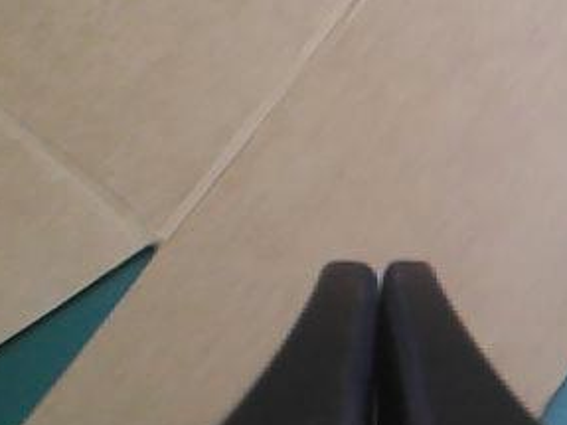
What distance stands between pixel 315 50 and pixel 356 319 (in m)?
0.158

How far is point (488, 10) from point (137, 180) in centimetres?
10.1

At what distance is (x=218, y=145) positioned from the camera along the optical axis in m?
0.248

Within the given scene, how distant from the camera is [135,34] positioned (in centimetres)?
25.7

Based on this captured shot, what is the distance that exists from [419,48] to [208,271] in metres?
0.078

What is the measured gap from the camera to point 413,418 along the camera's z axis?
8.7cm

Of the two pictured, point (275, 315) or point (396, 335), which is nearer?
point (396, 335)

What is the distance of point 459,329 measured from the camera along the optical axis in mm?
99

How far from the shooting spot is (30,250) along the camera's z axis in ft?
0.807

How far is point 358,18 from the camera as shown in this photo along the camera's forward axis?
254 millimetres

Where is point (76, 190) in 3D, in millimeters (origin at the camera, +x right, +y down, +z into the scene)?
(-51, -6, 248)

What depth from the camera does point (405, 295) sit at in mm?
109

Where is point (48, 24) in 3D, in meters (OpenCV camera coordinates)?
(-0.062, -0.050, 0.260)

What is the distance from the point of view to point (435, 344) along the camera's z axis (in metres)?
0.098

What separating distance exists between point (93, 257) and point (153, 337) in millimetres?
24

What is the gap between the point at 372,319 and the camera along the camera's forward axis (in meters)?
0.104

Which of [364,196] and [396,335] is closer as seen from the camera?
[396,335]

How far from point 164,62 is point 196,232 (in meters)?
0.046

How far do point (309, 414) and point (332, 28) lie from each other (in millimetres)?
179

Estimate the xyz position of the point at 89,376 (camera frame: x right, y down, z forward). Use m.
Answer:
(-0.044, 0.037, 0.239)
